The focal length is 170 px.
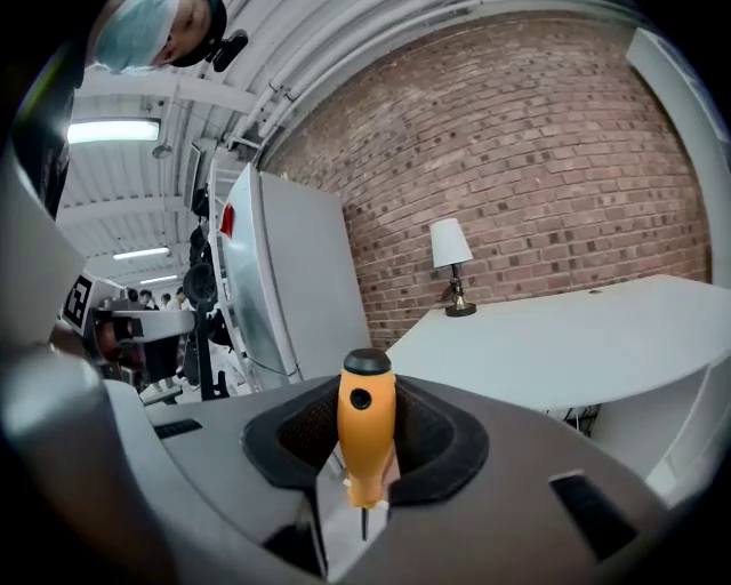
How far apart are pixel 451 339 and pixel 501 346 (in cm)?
15.2

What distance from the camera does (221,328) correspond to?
802 millimetres

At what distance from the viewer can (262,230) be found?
57.4cm

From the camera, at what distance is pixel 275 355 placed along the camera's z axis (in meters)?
0.589

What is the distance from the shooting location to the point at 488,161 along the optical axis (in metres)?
0.585

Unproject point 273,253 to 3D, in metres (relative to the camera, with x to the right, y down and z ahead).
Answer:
(-0.363, -0.140, 0.608)

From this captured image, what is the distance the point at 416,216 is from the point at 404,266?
0.890ft

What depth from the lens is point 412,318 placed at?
93.9 cm

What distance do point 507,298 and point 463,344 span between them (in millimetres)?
431

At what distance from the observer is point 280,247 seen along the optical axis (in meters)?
0.635

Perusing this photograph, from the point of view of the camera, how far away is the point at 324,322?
30.46 inches

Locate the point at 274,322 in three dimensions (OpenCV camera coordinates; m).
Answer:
(-0.333, 0.119, 0.567)

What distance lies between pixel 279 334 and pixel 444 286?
764 mm

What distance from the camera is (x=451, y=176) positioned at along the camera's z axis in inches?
27.34

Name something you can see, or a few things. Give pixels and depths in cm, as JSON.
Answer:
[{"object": "orange-handled screwdriver", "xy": [367, 422], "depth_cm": 7.5}]

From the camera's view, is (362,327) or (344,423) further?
(362,327)

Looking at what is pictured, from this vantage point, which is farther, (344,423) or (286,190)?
(286,190)
